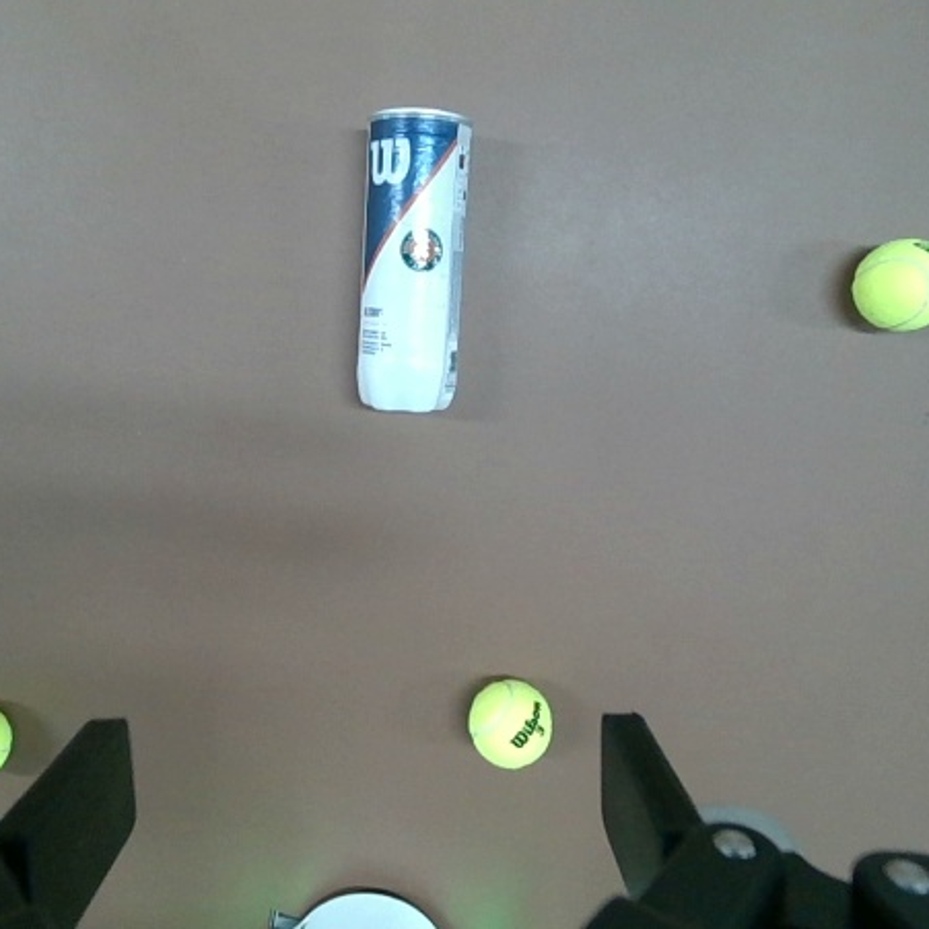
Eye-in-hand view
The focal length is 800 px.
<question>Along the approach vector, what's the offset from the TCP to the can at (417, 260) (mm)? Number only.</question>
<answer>414</answer>
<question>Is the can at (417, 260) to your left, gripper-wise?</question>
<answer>no</answer>
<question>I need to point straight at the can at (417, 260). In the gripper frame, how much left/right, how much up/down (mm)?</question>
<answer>12 right, then 137 up</answer>
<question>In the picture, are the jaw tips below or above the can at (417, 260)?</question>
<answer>below</answer>
